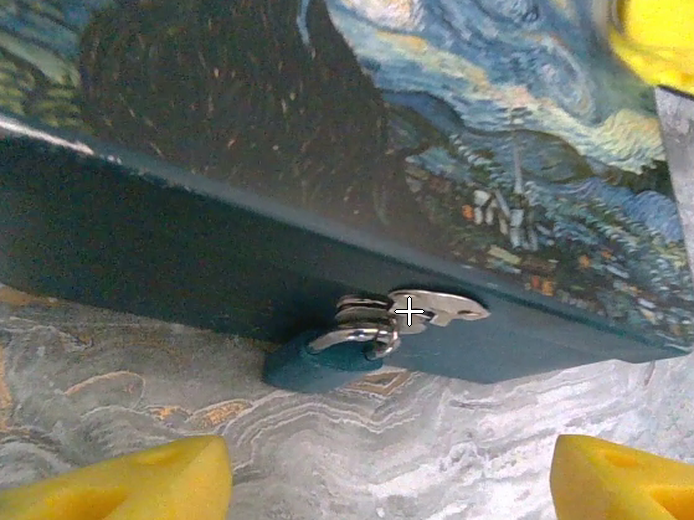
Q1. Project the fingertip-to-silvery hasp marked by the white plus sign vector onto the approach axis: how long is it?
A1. around 0.020 m

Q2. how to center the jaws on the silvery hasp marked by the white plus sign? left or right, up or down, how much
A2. right 0.004 m / up 0.022 m

